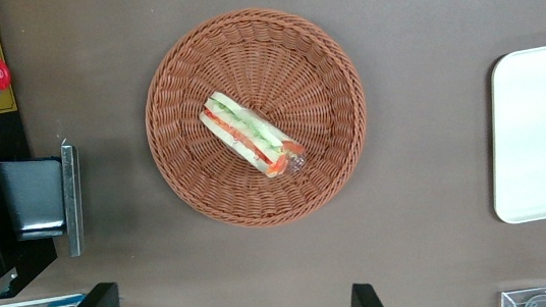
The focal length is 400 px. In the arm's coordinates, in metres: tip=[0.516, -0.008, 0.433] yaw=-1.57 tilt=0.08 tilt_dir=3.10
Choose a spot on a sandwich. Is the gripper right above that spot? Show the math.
Sandwich: at (250, 134)
Spot straight below the gripper: (256, 141)
Error right in the image ≈ -0.008 m
Error up in the image ≈ 0.007 m
Image right, in the arm's axes = (cos(yaw), sin(yaw)) = (cos(-1.57), sin(-1.57)) = (0.001, -1.000)
Image up, in the arm's axes = (-sin(yaw), cos(yaw)) = (1.000, 0.001)
Move = error right × image right + error up × image up = -0.008 × (0.001, -1.000) + 0.007 × (1.000, 0.001) = (0.007, 0.008) m
New position = tip + move = (0.516, -0.008) + (0.007, 0.008) = (0.523, 0.000) m
Distance to move = √(0.007² + 0.008²) = 0.011 m
Lined up (within 0.02 m)? 0.011 < 0.02, so yes
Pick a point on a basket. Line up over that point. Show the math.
Basket: at (183, 66)
Spot straight below the gripper: (256, 141)
Error right in the image ≈ -0.098 m
Error up in the image ≈ 0.088 m
Image right, in the arm's axes = (cos(yaw), sin(yaw)) = (cos(-1.57), sin(-1.57)) = (0.001, -1.000)
Image up, in the arm's axes = (-sin(yaw), cos(yaw)) = (1.000, 0.001)
Move = error right × image right + error up × image up = -0.098 × (0.001, -1.000) + 0.088 × (1.000, 0.001) = (0.088, 0.098) m
New position = tip + move = (0.516, -0.008) + (0.088, 0.098) = (0.604, 0.090) m
Distance to move = √(0.088² + 0.098²) = 0.132 m
Lined up before the move (within 0.02 m)? 0.132 ≥ 0.02, so no
